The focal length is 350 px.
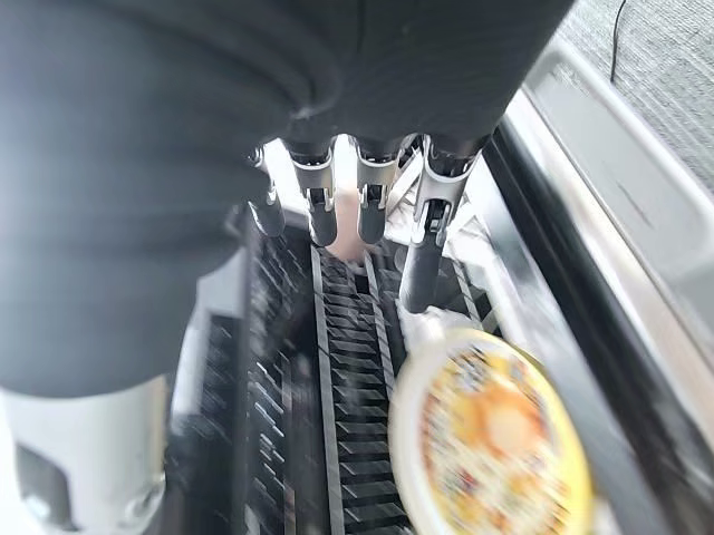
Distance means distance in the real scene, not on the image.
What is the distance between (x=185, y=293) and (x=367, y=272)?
0.472 metres

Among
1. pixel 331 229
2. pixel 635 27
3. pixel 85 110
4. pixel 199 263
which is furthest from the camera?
pixel 635 27

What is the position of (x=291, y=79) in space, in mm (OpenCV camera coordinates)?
(-8, -35, 60)

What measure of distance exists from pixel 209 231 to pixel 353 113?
0.043m

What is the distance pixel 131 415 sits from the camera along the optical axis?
0.091m

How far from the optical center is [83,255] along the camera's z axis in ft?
0.184

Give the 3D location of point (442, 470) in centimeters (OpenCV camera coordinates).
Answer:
(9.3, 17.0, 32.1)

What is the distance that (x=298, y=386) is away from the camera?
0.394 meters

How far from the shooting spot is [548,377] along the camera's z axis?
252mm

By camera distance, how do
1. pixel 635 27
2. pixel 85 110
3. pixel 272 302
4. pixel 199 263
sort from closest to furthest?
pixel 85 110
pixel 199 263
pixel 272 302
pixel 635 27

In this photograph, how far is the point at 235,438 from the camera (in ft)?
1.101

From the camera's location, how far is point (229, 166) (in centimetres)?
6.1

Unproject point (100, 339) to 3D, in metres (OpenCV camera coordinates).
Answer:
(-0.047, 0.011, 0.070)

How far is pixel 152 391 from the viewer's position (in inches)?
3.57

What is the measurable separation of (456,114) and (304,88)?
0.117 ft

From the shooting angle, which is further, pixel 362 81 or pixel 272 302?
pixel 272 302

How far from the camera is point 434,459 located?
0.329 metres

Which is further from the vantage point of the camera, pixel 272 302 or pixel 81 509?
pixel 272 302

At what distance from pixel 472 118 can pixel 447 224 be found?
63 mm

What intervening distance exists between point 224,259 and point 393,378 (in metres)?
0.416

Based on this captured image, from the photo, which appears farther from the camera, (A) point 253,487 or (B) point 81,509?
(A) point 253,487

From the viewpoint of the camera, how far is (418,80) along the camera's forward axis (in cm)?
6.9

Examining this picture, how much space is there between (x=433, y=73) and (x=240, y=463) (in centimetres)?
35.0
